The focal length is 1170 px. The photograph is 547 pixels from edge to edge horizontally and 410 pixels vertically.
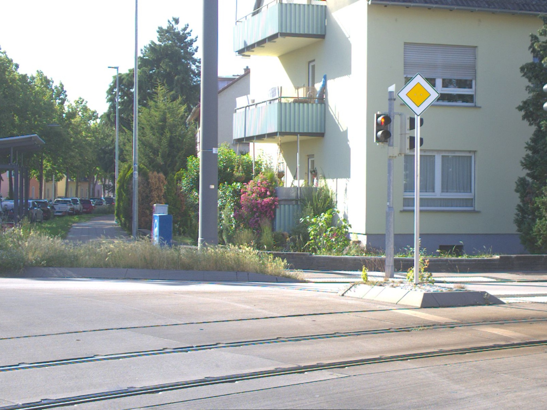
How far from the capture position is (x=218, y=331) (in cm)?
1191

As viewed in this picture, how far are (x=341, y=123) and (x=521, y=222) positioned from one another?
18.6 feet

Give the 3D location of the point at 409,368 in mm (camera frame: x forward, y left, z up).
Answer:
(9889, -1145, -1372)

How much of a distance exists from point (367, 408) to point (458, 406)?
67 centimetres

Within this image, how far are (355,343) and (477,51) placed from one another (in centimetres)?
2062

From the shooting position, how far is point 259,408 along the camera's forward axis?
8.05 meters

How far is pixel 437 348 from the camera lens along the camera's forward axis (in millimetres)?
11086

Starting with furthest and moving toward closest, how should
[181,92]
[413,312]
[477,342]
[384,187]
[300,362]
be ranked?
1. [181,92]
2. [384,187]
3. [413,312]
4. [477,342]
5. [300,362]

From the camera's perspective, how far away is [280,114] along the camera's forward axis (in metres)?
33.3

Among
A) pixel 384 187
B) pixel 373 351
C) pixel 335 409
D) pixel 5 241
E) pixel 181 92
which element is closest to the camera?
pixel 335 409

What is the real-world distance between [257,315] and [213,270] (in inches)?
293

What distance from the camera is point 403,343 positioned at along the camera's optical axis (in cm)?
1134

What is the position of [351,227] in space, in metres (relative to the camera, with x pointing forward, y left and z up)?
(26.62, -1.78, -0.49)

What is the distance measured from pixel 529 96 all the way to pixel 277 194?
7386 mm

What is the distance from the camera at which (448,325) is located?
12981 mm

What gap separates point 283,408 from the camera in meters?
7.95

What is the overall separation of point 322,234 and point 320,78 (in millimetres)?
7001

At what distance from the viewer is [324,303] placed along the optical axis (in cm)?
1484

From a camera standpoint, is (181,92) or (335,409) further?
(181,92)

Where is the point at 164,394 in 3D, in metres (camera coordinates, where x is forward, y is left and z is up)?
(8.46, 0.79, -1.36)

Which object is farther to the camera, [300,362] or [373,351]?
[373,351]

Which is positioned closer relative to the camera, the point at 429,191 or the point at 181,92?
the point at 429,191

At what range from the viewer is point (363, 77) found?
31.0m
